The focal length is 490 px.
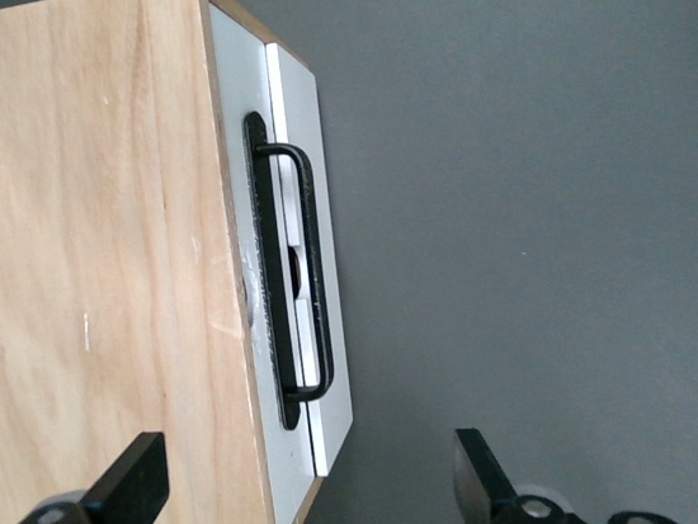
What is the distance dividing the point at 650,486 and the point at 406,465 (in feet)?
0.723

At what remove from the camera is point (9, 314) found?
0.298 m

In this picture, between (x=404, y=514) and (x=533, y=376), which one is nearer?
(x=533, y=376)

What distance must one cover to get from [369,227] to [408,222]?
0.116 ft

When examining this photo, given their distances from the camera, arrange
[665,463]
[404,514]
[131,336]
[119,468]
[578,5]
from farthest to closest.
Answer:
1. [404,514]
2. [665,463]
3. [578,5]
4. [131,336]
5. [119,468]

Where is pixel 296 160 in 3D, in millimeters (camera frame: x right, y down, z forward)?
(-32, -61, 297)

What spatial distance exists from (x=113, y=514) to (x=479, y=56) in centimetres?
42.2

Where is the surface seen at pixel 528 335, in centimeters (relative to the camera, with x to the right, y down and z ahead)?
(16.2, 6.7, 44.4)

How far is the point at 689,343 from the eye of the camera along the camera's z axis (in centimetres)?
41.8

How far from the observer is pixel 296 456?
34.0 centimetres

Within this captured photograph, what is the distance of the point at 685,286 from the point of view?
1.357 ft

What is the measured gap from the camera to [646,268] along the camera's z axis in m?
0.418

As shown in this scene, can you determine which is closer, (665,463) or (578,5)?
(578,5)

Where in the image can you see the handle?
(301, 286)

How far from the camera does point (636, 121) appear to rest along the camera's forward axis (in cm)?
40.5

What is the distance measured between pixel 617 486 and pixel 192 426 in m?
0.391

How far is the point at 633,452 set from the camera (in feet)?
1.439

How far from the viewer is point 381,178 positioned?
1.484 feet
